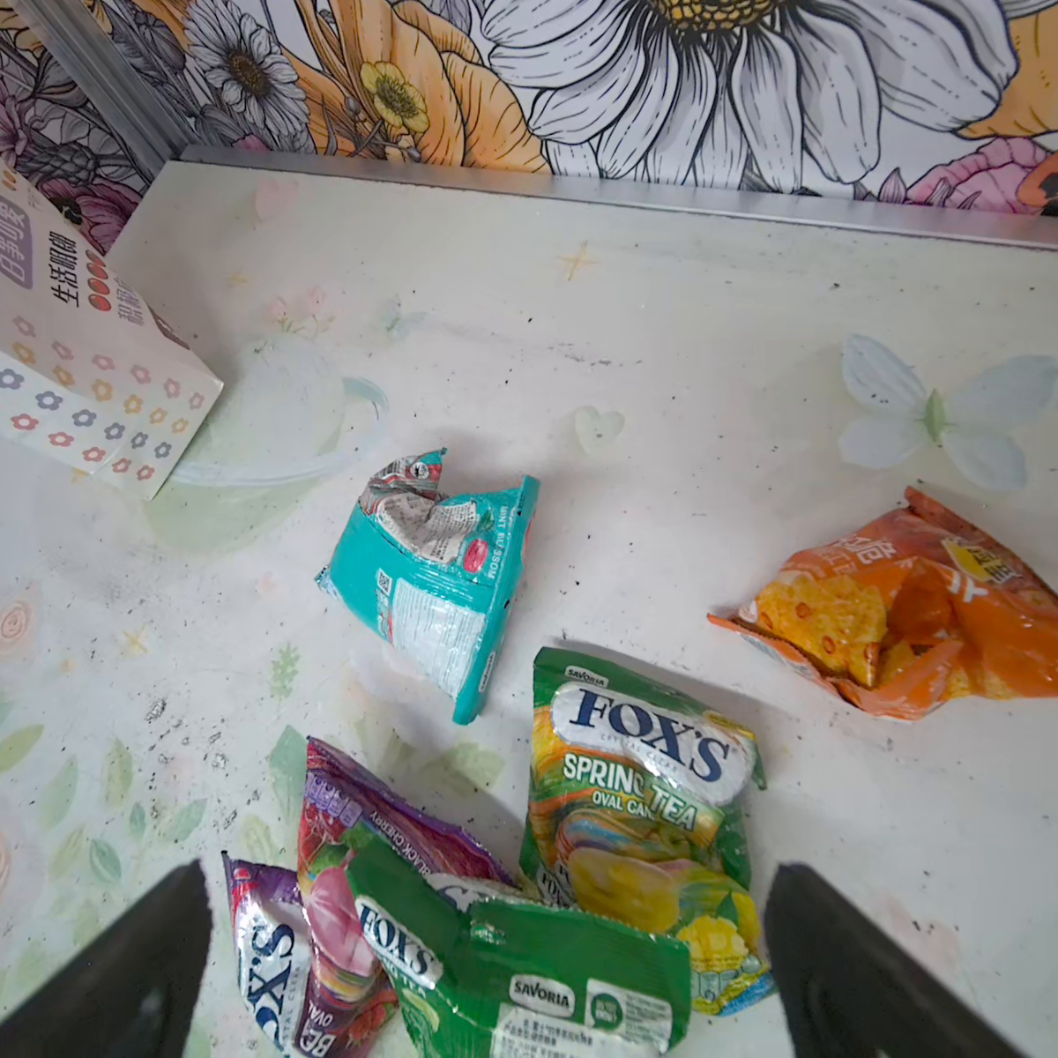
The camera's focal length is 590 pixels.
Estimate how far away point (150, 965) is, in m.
0.075
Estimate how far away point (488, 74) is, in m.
0.449
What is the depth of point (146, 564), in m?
0.474
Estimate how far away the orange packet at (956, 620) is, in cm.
25.8
